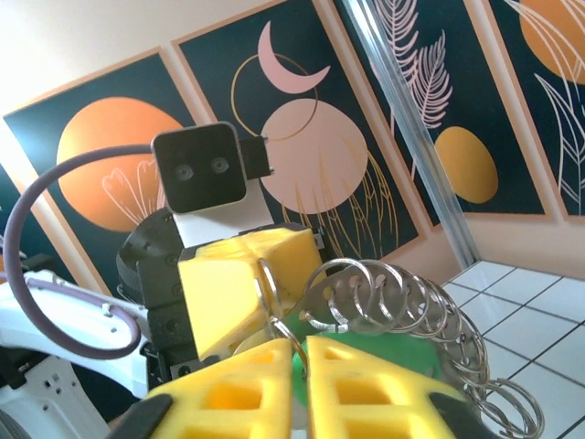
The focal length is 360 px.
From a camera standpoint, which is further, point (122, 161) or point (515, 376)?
point (122, 161)

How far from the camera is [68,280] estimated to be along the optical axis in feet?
2.271

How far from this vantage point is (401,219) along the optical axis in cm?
86.1

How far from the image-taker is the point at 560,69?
0.507 m

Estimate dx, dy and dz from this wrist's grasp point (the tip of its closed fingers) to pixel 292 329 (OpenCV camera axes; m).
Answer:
(-0.002, -0.002, 0.019)

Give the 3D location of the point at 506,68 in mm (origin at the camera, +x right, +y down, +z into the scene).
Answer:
(347, -251, 578)

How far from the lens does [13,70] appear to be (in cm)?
64.8

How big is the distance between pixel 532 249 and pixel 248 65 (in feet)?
2.273

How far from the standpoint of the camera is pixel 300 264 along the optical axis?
121 mm

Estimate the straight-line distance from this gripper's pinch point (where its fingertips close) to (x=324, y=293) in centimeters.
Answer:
2.7

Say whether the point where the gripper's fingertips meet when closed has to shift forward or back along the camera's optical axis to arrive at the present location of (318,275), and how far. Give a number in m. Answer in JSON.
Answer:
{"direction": "forward", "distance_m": 0.032}

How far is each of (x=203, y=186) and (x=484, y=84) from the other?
631 mm

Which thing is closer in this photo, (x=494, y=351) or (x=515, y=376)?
(x=515, y=376)

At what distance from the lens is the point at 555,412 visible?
0.431 m

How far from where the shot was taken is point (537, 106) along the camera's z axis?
1.853 ft

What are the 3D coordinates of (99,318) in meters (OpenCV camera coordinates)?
(-0.167, 0.083, 0.310)

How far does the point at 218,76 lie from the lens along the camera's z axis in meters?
0.743

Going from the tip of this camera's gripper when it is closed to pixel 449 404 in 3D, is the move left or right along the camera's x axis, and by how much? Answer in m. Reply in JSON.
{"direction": "right", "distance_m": 0.024}

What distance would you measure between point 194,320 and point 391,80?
81.9 cm

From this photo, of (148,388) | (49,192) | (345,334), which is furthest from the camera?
(49,192)

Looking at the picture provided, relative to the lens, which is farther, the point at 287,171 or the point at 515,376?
the point at 287,171

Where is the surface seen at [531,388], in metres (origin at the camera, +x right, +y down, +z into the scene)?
(0.318, 0.219, 0.475)

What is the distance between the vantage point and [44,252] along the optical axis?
67.9 cm

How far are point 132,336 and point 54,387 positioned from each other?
17.3 centimetres

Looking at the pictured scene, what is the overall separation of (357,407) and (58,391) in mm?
449

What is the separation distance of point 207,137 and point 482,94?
0.633m

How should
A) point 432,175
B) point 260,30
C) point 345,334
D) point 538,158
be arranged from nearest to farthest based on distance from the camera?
point 345,334 < point 538,158 < point 260,30 < point 432,175
